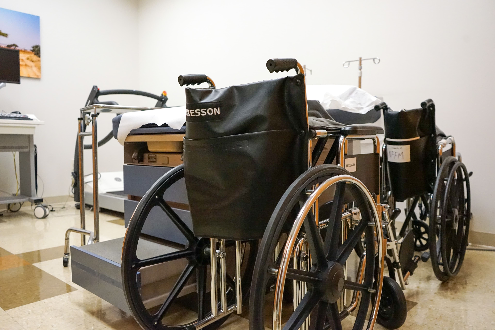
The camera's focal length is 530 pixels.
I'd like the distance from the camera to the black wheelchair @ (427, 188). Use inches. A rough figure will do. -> 107
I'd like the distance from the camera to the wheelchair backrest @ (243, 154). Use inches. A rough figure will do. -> 68
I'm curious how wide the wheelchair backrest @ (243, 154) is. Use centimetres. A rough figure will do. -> 40
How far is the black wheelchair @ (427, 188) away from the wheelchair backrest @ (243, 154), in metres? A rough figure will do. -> 1.36
